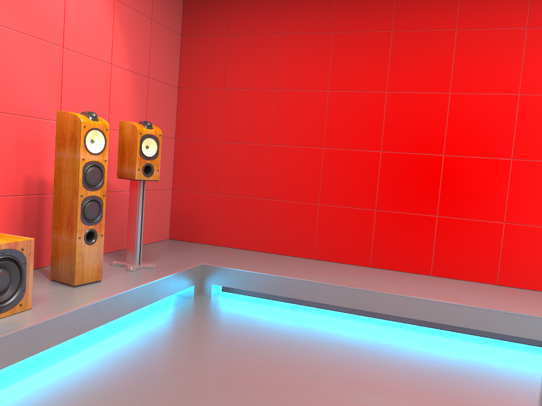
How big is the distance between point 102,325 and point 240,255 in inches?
59.2

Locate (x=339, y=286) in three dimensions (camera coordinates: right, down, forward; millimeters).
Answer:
(487, 596, 3336)

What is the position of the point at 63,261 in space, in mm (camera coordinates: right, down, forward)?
(-1251, 352, 2827)

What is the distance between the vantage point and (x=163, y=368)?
2.36m

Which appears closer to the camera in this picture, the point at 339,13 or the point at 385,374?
the point at 385,374

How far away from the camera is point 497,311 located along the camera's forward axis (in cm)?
300

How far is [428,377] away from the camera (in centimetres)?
250

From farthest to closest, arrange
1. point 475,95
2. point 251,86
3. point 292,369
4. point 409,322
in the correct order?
point 251,86, point 475,95, point 409,322, point 292,369

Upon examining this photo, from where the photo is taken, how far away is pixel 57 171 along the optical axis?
283 cm

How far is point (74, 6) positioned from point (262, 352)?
2.63 m

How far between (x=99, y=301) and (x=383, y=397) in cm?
156

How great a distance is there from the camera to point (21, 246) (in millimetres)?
2267

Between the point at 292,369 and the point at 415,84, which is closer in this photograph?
the point at 292,369

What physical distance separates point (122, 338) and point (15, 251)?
32.2 inches

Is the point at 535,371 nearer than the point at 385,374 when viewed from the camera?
No

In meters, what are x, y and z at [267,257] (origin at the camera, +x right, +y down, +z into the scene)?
(-0.04, 0.48, 4.14)

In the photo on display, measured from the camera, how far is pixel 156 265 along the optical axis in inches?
139

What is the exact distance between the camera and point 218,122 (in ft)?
14.7

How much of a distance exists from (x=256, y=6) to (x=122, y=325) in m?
3.01

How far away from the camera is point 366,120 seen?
158 inches

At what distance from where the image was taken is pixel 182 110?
4.59 m

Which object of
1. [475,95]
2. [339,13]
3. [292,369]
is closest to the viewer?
[292,369]

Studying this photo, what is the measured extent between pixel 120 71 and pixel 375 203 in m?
2.36
